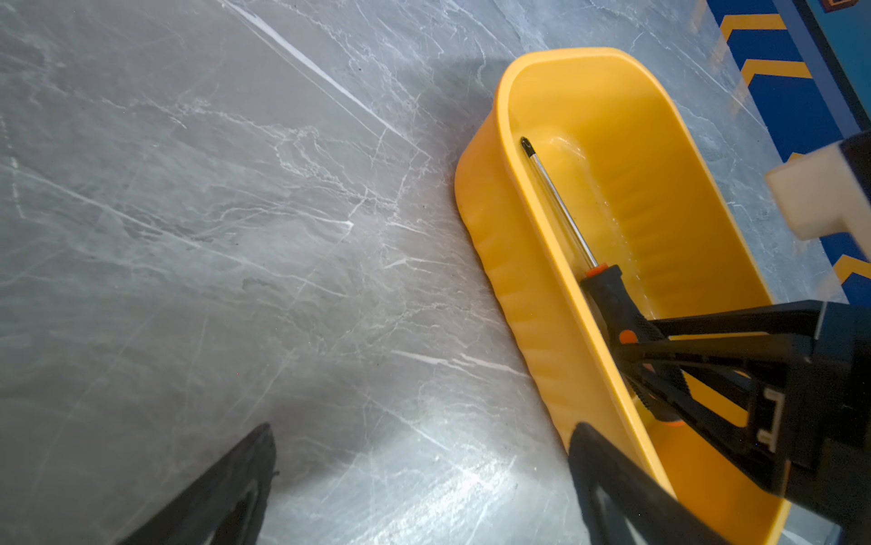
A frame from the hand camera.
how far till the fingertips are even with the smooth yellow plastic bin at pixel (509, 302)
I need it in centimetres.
8.5 centimetres
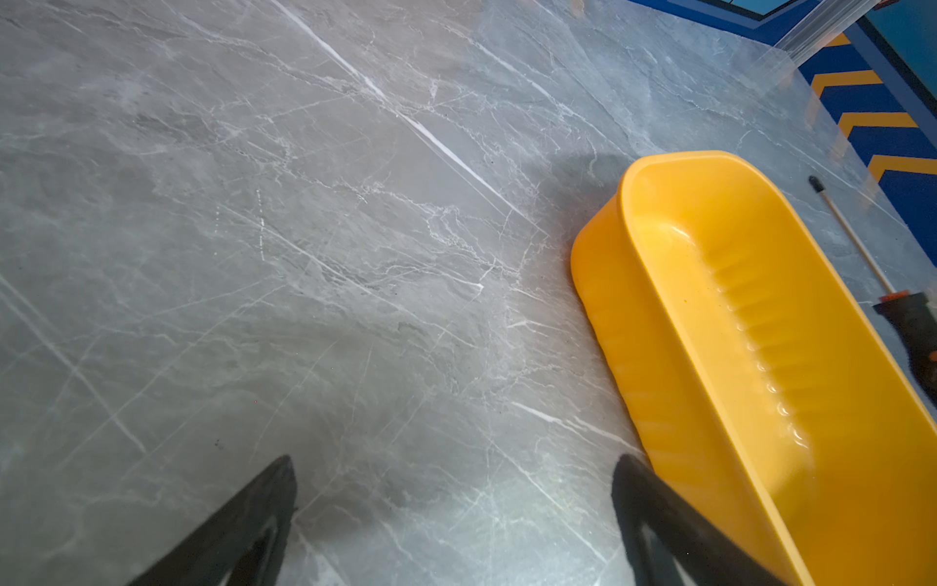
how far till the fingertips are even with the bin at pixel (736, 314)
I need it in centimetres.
16.2 centimetres
